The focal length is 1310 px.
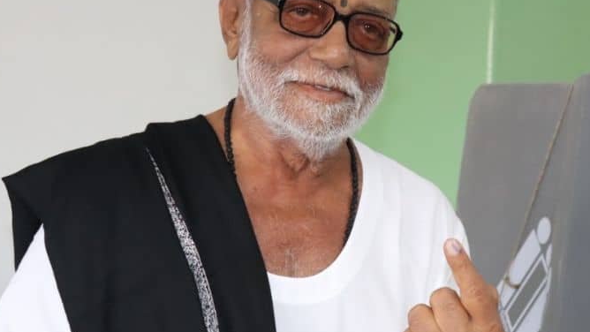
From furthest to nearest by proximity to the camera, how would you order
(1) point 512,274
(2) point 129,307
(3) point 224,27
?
1. (1) point 512,274
2. (3) point 224,27
3. (2) point 129,307

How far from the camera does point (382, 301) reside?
1.66 metres

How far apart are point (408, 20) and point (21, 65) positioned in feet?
3.87

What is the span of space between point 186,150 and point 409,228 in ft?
1.02

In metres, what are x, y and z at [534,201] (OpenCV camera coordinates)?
(0.39, 0.06, 2.11)

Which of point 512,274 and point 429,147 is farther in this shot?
point 429,147

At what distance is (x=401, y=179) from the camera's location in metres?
1.77

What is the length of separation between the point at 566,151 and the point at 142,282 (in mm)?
727

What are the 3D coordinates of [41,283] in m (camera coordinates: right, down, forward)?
(-0.29, 0.14, 1.52)

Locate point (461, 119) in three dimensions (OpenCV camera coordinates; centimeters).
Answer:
(49, -14, 382)

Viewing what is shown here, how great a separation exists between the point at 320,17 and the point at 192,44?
222cm

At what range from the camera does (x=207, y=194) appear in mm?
1636

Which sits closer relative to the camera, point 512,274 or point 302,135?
point 302,135

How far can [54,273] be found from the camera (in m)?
1.51

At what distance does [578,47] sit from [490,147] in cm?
175

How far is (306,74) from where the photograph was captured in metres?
1.66

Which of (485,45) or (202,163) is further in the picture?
(485,45)

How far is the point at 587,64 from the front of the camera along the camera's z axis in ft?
13.1

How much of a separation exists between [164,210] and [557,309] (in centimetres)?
61

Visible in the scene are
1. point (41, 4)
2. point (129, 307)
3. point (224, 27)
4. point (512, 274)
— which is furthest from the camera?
point (41, 4)

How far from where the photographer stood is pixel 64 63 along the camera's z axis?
3.58m

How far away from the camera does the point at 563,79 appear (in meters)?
3.91

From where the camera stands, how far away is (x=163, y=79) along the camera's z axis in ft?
12.5
